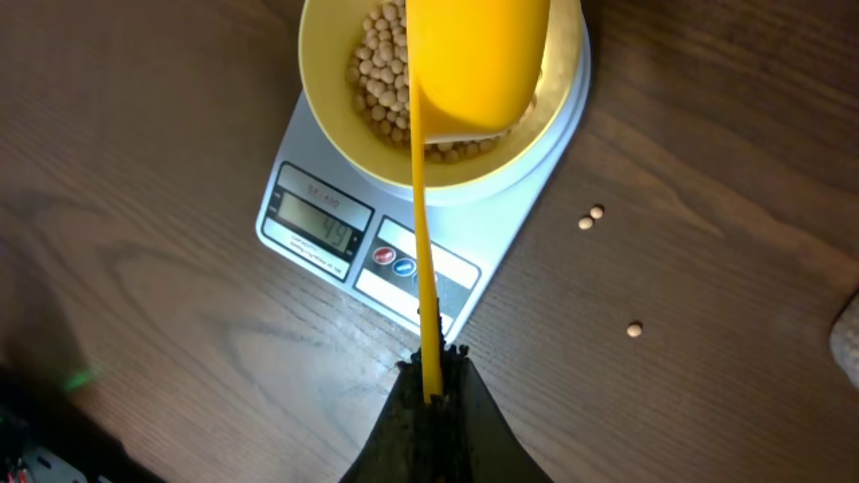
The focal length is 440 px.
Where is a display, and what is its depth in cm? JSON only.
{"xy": [297, 212], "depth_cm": 28.0}
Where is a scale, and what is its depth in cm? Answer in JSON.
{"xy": [336, 223], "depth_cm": 27.3}
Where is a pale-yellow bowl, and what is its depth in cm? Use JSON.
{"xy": [344, 128], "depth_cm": 20.4}
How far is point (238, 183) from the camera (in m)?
0.306
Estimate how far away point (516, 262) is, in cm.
26.9
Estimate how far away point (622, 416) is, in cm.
27.0
